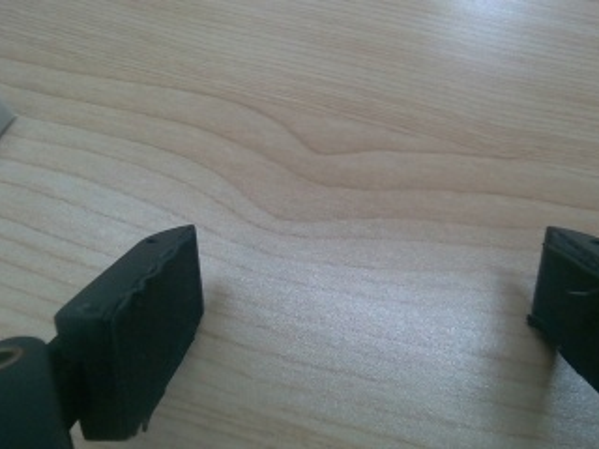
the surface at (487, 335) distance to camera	9.5cm
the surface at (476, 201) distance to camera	11.2cm
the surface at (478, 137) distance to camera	12.3cm
